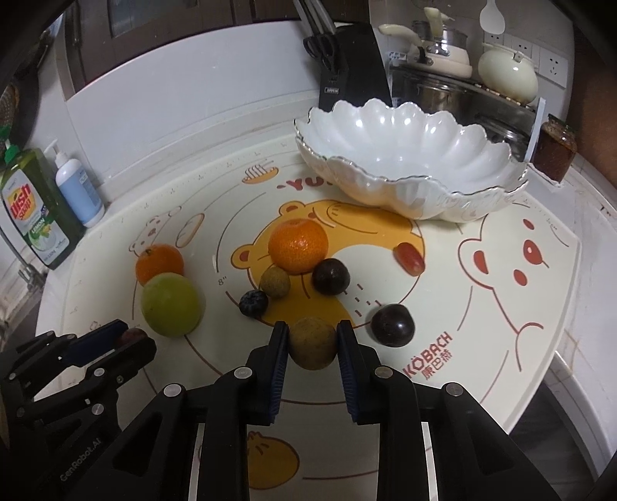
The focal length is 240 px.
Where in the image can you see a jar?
(553, 148)

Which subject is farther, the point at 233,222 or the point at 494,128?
the point at 494,128

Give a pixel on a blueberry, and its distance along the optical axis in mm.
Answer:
[253,303], 162 mm

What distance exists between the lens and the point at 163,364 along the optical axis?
0.483ft

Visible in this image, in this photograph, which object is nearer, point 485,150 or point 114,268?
point 114,268

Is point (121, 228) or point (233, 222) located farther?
point (121, 228)

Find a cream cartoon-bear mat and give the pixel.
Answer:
(521,308)

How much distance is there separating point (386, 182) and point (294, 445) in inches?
7.41

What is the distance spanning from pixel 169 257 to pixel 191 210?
11.5cm

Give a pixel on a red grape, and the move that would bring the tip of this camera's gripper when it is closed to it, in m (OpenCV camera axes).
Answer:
(409, 259), offset (0.076, -0.041, 0.049)

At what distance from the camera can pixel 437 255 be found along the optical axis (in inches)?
7.61

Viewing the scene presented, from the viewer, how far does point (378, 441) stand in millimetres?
109

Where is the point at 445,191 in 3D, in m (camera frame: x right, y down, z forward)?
(0.095, -0.052, 0.144)

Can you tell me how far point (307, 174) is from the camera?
292 millimetres

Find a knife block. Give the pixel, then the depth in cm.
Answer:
(351, 66), 33.6 cm

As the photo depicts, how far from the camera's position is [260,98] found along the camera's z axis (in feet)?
1.341

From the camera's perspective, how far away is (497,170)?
223mm

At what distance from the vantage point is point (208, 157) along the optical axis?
1.230 ft

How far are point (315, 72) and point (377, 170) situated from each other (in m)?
0.367

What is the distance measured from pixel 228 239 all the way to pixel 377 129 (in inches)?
11.11

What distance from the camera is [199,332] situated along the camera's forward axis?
165 mm

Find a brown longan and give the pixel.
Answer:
(312,343)

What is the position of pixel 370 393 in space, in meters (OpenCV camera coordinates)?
(0.020, 0.044, 0.071)
